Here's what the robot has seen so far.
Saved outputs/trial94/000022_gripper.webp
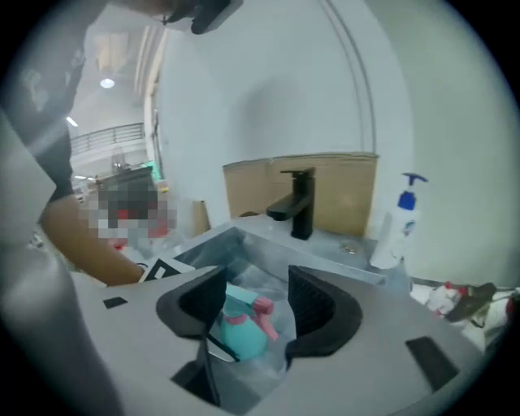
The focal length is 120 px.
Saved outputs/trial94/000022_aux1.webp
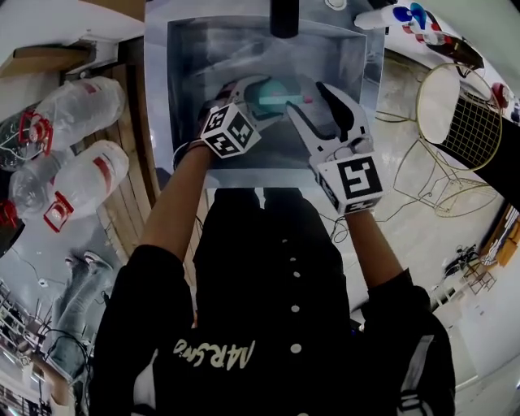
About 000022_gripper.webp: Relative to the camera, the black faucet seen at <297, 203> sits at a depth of 0.217 m.
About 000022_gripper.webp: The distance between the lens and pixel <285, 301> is 0.273 m.
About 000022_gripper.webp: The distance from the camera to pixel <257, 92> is 0.374 m.
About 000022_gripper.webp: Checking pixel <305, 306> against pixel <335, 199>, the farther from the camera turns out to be pixel <335, 199>.
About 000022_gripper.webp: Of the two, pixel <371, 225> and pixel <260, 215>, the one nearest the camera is pixel <371, 225>.
